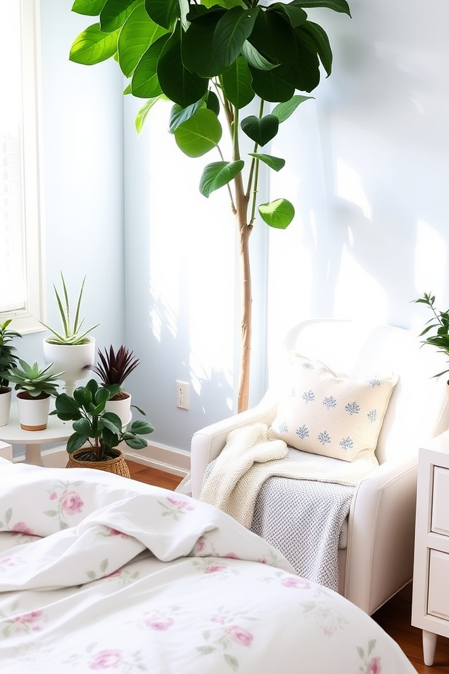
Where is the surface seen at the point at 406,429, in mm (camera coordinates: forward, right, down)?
(2989, 571, 289)

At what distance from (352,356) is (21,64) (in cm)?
169

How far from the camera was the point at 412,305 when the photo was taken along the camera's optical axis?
10.7 ft

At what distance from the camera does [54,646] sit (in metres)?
1.64

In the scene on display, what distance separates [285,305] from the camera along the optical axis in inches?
145

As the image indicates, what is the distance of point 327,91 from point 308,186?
36cm

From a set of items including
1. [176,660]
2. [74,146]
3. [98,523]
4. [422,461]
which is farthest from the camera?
[74,146]

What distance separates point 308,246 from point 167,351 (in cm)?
85

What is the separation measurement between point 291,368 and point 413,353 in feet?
1.35

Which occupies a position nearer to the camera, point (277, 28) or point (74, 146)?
point (277, 28)

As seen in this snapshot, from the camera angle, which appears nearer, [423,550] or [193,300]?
[423,550]

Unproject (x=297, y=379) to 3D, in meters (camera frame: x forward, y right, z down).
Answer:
(3.15, 0.24, 0.14)

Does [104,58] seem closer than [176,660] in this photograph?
No

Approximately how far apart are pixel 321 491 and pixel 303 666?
112cm

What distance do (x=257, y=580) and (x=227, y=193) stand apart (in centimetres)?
210

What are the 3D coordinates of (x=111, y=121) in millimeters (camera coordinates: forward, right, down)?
(4004, -480, -916)

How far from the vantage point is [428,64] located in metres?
3.07

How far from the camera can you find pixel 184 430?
13.3 ft

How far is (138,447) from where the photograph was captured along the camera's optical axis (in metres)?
3.44

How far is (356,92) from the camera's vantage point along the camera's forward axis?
10.8 feet

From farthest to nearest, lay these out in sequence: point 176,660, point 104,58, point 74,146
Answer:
point 74,146
point 104,58
point 176,660

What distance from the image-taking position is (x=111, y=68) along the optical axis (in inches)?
155

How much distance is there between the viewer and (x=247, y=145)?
11.8 ft
